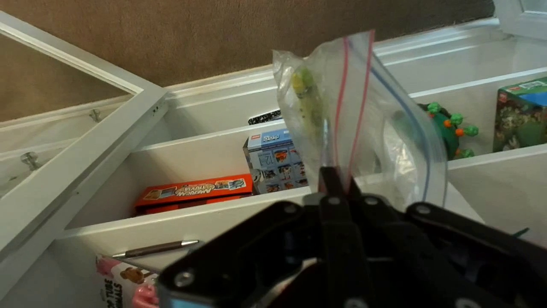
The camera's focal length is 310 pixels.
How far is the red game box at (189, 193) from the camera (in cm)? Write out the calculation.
True span ≈ 27.5 cm
Edges: (135, 202), (252, 184)
Span in the image = √((252 − 135)² + (202 − 184)²) = 118 px
Distance from the camera = focal length × true span / span in the image = 310 × 27.5 / 118 = 72.2 cm
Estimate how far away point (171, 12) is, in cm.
98.1
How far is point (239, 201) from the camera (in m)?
0.462
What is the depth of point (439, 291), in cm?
7.3
